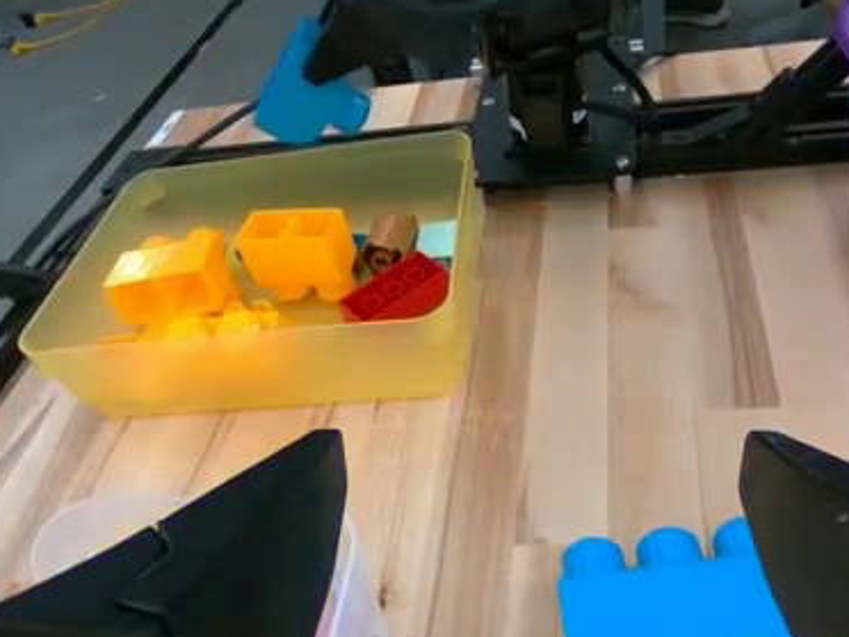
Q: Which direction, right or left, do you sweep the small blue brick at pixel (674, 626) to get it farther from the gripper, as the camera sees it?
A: Right.
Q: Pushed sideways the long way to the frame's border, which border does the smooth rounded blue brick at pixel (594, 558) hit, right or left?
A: Left.
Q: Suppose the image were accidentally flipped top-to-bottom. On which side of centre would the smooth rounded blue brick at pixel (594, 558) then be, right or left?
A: Right.
